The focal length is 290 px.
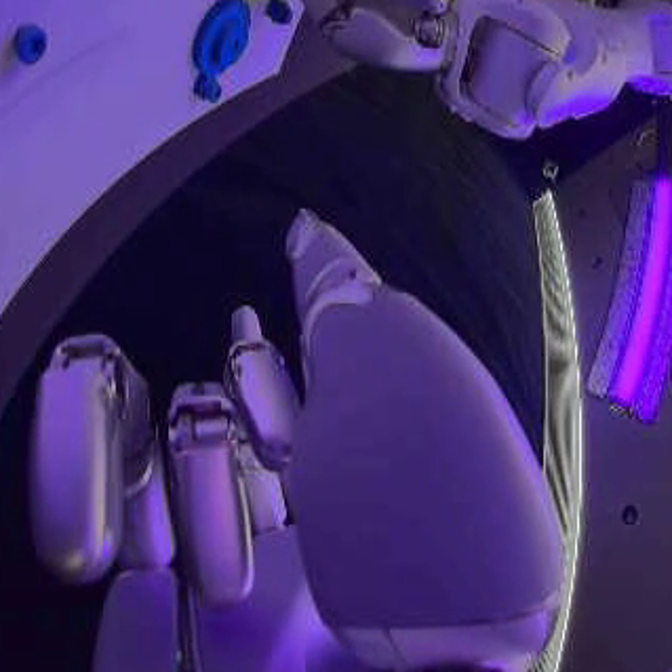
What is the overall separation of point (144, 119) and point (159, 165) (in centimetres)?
8.3

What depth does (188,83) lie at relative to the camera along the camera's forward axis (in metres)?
0.196

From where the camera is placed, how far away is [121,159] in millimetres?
180

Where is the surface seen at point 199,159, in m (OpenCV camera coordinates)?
(-0.174, -0.184, 0.319)

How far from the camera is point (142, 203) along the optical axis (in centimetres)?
26.3

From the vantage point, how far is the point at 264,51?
0.264m

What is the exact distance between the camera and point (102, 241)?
0.742ft

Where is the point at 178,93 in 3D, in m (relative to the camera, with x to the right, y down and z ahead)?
(-0.135, -0.170, 0.194)

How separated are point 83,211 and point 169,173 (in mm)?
131

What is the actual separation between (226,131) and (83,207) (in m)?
0.226

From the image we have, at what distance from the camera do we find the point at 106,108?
0.437 feet

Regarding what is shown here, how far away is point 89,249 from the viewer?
0.212m

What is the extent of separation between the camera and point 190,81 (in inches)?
7.72

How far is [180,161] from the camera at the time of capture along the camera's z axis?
0.931 feet

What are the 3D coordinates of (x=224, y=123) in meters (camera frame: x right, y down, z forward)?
(-0.142, -0.222, 0.318)
